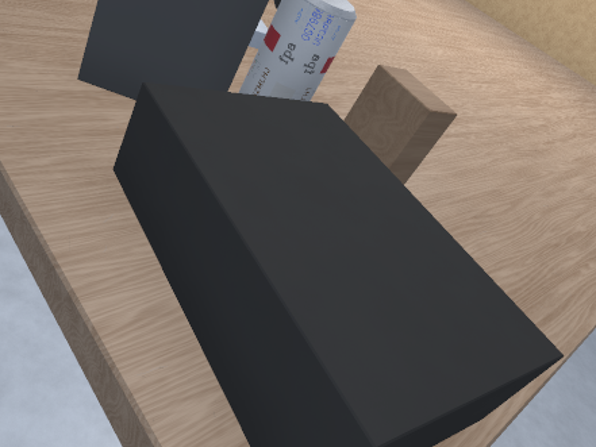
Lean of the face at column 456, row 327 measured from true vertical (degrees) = 90
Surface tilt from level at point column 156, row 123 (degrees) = 90
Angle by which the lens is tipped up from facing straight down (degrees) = 57
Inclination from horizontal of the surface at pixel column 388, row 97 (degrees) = 90
